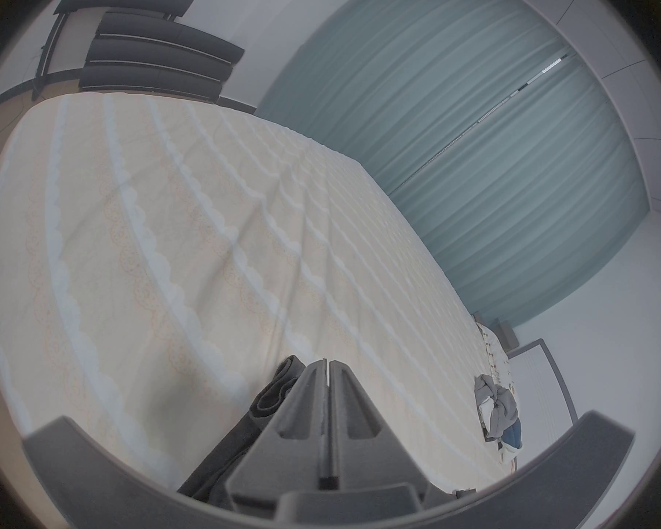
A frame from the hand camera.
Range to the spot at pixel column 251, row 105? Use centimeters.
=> 150.6 centimeters, roughly.
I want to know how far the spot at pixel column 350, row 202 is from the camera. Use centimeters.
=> Looks like 52.1 centimeters.
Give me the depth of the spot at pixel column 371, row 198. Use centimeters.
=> Approximately 76.2 centimeters.
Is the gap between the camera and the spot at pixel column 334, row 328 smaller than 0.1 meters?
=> Nope.
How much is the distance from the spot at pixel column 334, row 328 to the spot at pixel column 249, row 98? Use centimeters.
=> That's roughly 223.6 centimeters.
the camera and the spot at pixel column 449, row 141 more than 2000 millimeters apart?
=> Nope.
